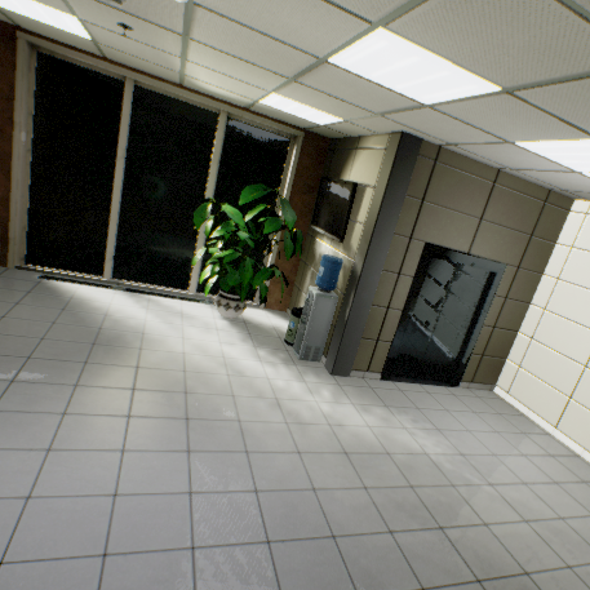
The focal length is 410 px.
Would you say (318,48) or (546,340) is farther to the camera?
(546,340)

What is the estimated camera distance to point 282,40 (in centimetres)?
326

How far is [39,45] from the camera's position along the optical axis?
6.39 meters

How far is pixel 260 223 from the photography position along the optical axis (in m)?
7.86

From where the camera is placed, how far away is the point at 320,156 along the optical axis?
24.9 feet

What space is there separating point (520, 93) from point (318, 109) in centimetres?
301

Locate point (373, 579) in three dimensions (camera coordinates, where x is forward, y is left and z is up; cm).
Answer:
(262, -54, -194)

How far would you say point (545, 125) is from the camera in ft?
10.4

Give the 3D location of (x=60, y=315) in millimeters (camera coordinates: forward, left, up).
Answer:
(5655, 2966, -302)

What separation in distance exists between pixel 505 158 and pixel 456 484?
12.1ft

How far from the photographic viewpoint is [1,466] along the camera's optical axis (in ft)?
9.83

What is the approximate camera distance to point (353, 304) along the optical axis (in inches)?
218

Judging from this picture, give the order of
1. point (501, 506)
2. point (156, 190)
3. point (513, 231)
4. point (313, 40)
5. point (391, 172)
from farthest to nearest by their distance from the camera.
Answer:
point (156, 190)
point (513, 231)
point (391, 172)
point (501, 506)
point (313, 40)

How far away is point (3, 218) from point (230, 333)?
374cm

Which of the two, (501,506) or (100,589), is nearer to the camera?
(100,589)

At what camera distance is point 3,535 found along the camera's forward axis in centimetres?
249

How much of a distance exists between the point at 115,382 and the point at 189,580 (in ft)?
7.94

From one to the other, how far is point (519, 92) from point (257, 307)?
6026 millimetres

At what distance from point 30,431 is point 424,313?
16.0 feet

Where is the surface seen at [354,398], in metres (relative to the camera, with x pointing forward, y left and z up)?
(5.23, -0.80, -1.36)

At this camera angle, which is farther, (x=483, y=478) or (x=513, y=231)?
(x=513, y=231)

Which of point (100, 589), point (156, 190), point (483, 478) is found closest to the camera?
point (100, 589)

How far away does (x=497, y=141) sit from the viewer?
4092mm
